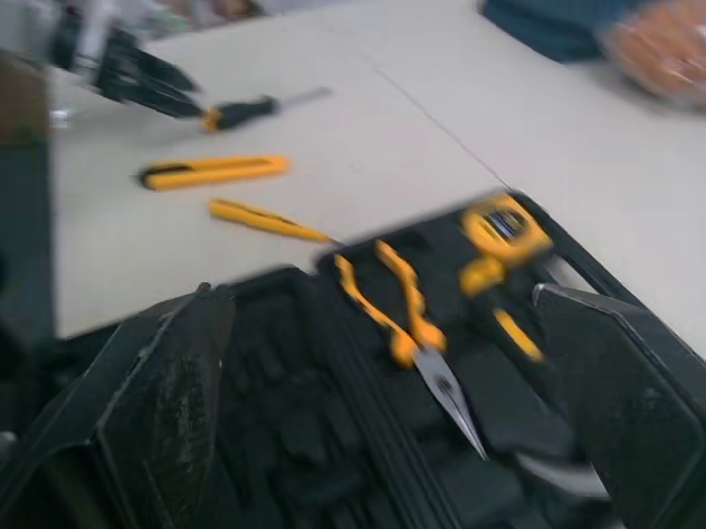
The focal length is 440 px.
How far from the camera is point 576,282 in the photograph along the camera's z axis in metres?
0.312

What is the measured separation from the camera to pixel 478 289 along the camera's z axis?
303mm

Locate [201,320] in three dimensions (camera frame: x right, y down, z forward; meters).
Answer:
(-0.028, 0.010, 0.080)

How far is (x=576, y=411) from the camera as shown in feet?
0.268

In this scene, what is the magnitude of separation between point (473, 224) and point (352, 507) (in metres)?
0.214

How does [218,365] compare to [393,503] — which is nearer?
[218,365]

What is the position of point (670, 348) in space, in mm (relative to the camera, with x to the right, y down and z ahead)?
(47, 13, 64)

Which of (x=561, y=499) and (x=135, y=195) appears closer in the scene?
(x=561, y=499)

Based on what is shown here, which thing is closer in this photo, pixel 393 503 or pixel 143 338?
pixel 143 338

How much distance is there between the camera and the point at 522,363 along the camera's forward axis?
0.266 metres

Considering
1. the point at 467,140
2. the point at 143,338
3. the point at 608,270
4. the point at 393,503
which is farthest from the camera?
the point at 467,140

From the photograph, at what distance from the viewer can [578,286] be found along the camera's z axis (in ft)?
1.022

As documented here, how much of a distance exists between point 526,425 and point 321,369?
0.122 meters

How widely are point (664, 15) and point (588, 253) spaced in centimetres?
38.9

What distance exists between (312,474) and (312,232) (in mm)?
194

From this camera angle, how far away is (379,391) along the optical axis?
0.253 m

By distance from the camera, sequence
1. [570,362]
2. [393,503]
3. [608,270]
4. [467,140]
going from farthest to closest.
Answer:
[467,140], [608,270], [393,503], [570,362]

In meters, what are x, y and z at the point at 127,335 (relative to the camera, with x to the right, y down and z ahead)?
(-0.034, 0.011, 0.065)

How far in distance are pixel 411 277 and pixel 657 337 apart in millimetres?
241

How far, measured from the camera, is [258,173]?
0.420 m

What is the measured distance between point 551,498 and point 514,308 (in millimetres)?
116

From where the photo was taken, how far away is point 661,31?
0.488 metres

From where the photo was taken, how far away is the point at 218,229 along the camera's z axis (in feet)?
1.237
